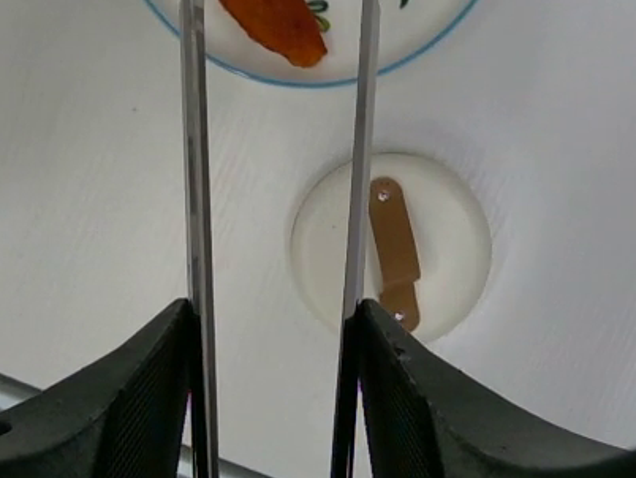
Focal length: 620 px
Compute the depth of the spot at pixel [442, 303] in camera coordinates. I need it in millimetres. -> 331
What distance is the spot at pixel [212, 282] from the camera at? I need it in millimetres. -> 351
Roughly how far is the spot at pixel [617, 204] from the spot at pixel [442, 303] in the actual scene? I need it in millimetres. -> 114
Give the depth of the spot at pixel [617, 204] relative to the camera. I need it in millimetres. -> 347
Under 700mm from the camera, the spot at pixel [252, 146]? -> Yes.
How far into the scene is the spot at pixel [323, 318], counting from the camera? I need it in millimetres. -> 337
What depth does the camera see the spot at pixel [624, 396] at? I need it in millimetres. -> 367
